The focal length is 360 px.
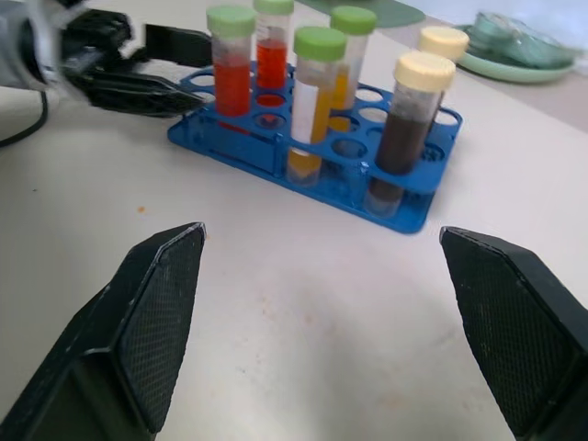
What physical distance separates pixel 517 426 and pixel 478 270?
3.1 cm

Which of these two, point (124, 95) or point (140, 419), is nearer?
point (140, 419)

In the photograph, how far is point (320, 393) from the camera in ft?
0.594

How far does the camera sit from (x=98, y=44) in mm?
262

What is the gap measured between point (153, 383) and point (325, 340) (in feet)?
0.485

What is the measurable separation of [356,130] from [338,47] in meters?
0.081

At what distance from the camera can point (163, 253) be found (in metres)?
0.073

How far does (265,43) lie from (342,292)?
0.222 m

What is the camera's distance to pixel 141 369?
2.44 inches

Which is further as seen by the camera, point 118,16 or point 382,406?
point 118,16

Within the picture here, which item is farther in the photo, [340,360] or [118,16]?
[118,16]

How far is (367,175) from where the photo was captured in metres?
0.264

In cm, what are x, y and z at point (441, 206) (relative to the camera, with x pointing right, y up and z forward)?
(12.4, 1.1, 29.9)

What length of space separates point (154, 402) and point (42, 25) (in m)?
0.261

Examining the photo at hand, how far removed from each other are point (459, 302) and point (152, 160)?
11.02 inches

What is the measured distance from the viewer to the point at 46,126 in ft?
1.083

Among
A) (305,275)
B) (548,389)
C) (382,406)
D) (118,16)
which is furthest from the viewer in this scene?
(118,16)

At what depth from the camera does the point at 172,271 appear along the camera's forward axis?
0.250ft

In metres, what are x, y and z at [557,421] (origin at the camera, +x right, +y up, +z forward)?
(0.045, -0.034, 0.061)

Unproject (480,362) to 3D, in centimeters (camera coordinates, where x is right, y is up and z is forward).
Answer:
(4.2, -3.2, 8.1)

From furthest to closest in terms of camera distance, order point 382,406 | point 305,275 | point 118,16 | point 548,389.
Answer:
point 118,16 → point 305,275 → point 382,406 → point 548,389

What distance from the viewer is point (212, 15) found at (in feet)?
0.798

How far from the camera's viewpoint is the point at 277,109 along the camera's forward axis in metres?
0.304
